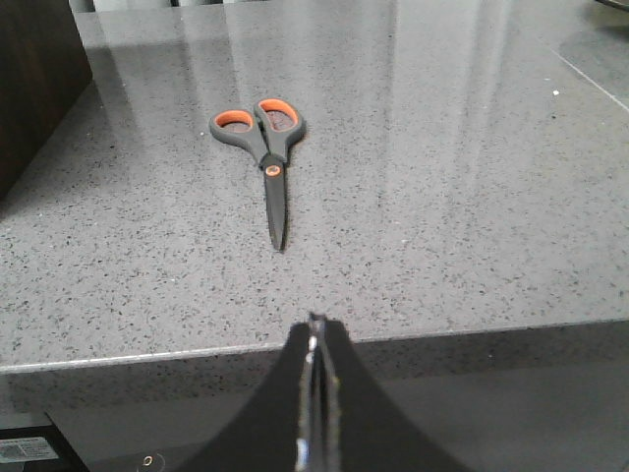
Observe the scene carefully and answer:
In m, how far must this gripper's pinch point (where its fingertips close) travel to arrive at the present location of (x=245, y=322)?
0.152

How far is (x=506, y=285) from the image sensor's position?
0.904 ft

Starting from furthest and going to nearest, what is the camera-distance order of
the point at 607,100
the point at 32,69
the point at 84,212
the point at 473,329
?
the point at 607,100, the point at 32,69, the point at 84,212, the point at 473,329

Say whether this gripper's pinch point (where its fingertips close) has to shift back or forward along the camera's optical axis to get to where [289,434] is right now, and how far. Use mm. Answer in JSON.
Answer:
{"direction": "back", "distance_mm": 47}

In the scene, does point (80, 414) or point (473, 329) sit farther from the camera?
point (80, 414)

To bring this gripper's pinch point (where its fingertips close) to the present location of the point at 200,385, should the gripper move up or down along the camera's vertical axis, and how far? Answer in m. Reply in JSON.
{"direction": "down", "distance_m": 0.055}

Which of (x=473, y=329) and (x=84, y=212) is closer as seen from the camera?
(x=473, y=329)

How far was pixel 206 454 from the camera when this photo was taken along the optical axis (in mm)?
65

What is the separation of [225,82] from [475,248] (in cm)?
33.9

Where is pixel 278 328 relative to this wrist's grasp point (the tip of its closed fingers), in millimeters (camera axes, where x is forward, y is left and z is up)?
(140, 22, -23)

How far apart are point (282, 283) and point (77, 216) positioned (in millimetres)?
163

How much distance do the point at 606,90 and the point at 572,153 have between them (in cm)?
13.6

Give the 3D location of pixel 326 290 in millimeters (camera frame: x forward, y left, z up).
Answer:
(278, -5, -37)

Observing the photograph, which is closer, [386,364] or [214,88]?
[386,364]

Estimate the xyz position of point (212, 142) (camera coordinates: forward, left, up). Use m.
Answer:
(0.417, 0.091, 0.073)

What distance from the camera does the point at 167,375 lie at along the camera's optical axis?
25.5 centimetres

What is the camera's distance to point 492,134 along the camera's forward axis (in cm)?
40.8

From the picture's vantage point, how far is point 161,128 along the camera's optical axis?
440mm

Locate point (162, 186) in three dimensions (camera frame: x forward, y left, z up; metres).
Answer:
(0.365, 0.118, 0.030)

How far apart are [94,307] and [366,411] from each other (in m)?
0.240

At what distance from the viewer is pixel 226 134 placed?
40.6cm

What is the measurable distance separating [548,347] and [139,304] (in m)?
0.229

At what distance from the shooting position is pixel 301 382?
0.279 ft

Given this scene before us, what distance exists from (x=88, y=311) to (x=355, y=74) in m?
0.369

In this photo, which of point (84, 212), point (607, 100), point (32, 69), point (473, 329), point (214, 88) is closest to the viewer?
point (473, 329)

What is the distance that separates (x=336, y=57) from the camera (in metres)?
0.562

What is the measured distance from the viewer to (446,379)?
0.277 meters
